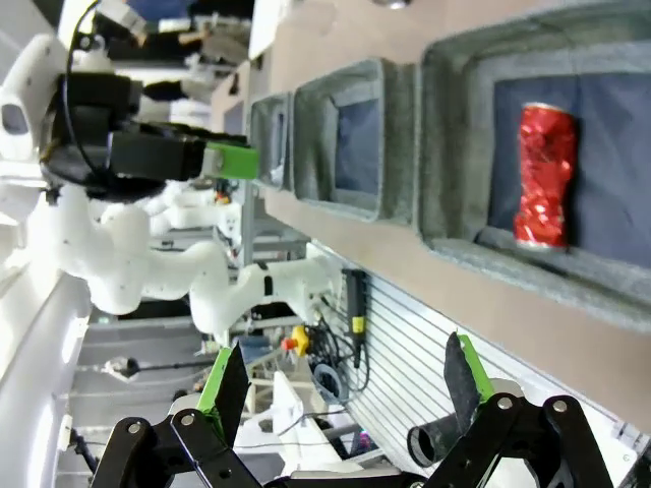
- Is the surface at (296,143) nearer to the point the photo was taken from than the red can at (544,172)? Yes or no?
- No.
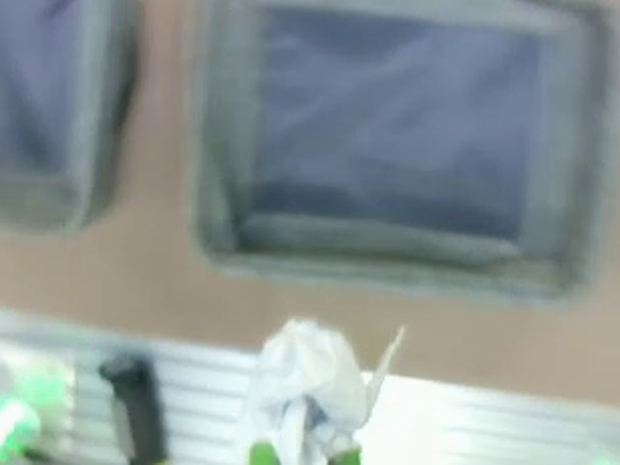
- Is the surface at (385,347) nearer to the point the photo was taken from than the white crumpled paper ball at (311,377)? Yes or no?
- No.
